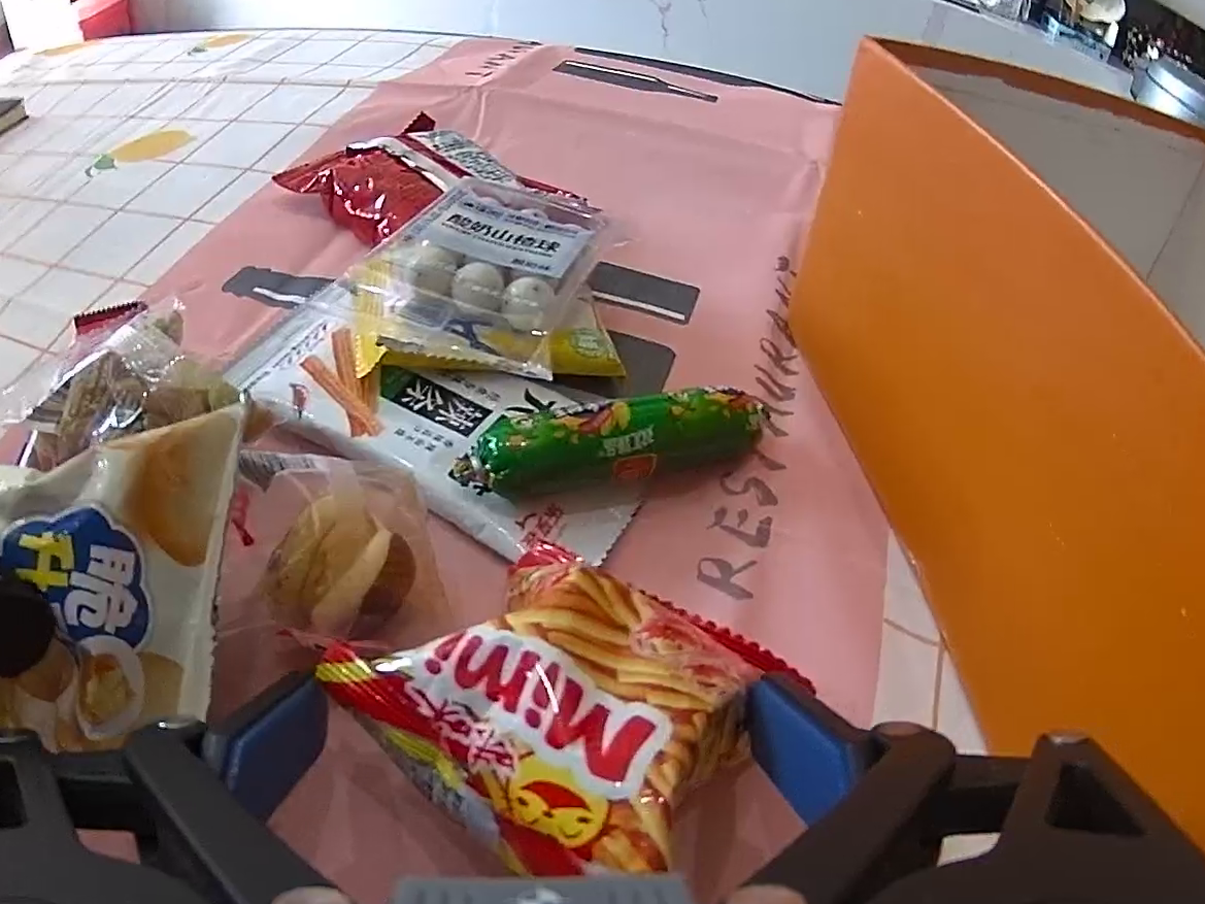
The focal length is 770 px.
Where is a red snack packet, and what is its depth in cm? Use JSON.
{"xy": [566, 721], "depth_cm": 12.8}
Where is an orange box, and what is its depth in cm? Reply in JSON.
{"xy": [1094, 363], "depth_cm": 12.6}
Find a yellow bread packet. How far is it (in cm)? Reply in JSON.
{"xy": [114, 535], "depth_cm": 13.4}
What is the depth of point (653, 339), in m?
0.264
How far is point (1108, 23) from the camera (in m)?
1.085
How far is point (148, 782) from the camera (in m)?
0.073
